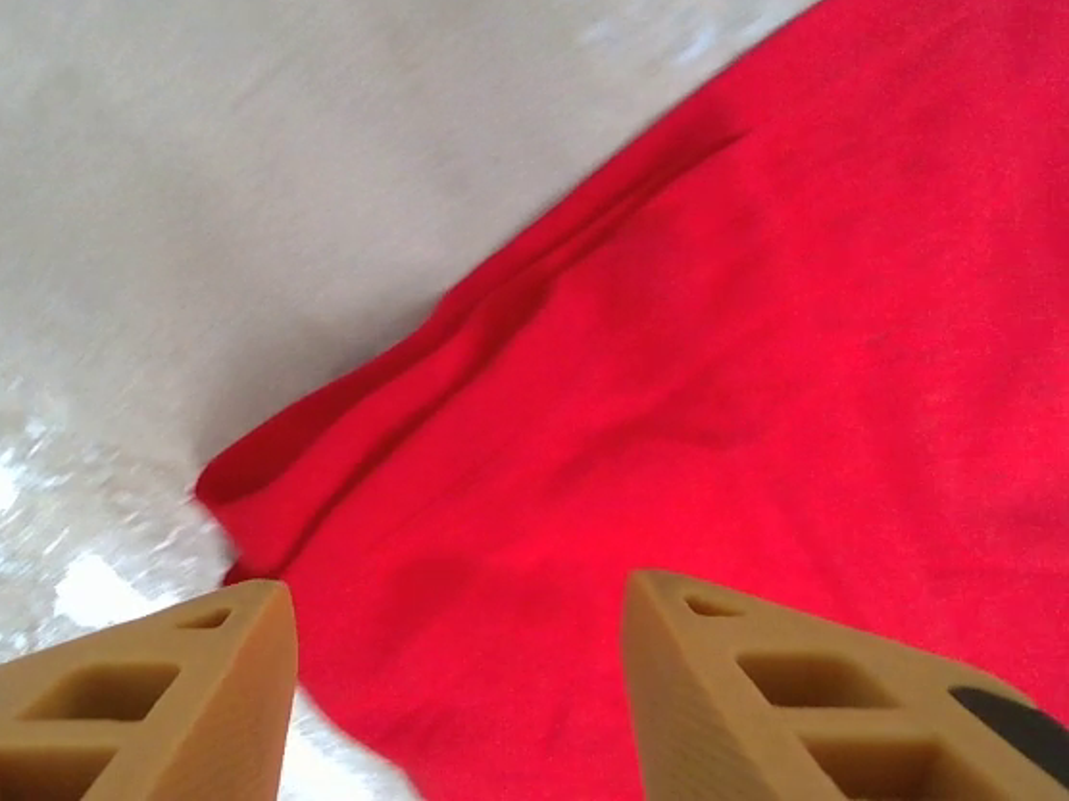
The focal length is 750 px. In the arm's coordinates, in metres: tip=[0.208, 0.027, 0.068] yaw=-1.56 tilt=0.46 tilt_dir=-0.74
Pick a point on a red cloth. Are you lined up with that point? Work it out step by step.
Red cloth: pixel (764, 367)
Where the gripper would land: (373, 498)
Gap right in the picture ≈ 0.087 m
Gap up in the picture ≈ 0.019 m
Picture right, in the arm's axes = (cos(yaw), sin(yaw)) = (cos(-1.56), sin(-1.56)) = (0.011, -1.000)
Picture up, in the arm's axes = (-sin(yaw), cos(yaw)) = (1.000, 0.011)
Move = gap right × picture right + gap up × picture up = 0.087 × (0.011, -1.000) + 0.019 × (1.000, 0.011) = (0.020, -0.087) m
New position = tip + move = (0.208, 0.027) + (0.020, -0.087) = (0.228, -0.060) m
Length of the move = √(0.020² + (-0.087)²) = 0.089 m
Lined up (within 0.02 m)? 0.089 ≥ 0.02, so no
